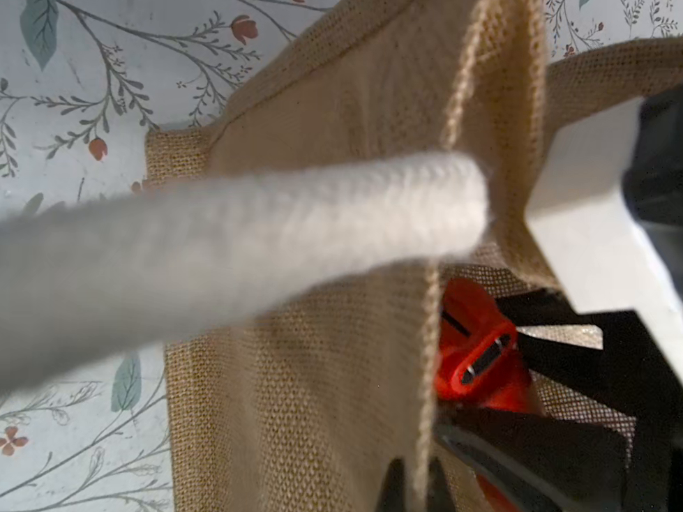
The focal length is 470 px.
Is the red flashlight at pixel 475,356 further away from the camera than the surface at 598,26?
Nope.
